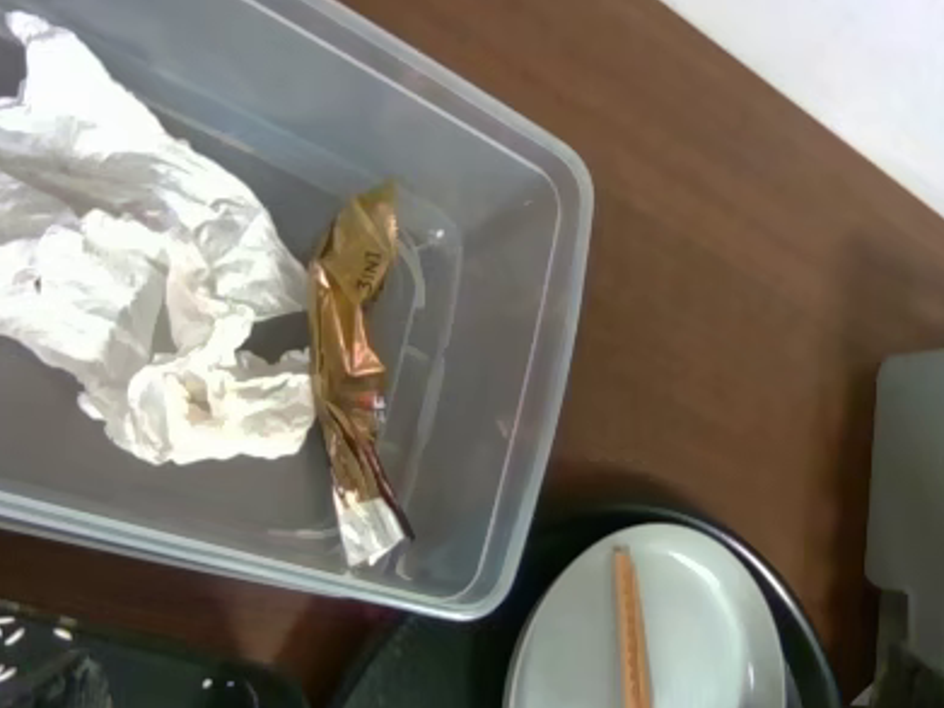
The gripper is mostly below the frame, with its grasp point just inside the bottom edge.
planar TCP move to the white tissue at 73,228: 14.2 centimetres to the left, 1.2 centimetres up
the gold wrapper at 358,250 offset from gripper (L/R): 5.8 centimetres to the left
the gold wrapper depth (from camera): 33.0 centimetres
